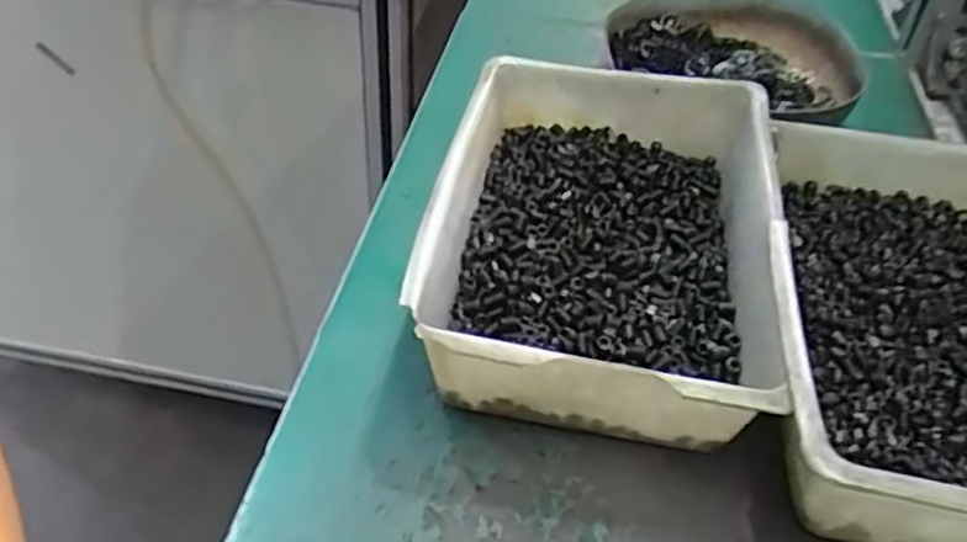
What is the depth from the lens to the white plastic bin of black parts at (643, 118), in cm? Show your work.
Edges: (602, 68), (602, 434)
Actual size across the view ~ 15.8 cm
Size in pixels = 434 - 68 = 366 px
Focal length ~ 800 px
Distance = focal length * actual size / size in pixels = 800 * 15.8 / 366 = 34.5 cm
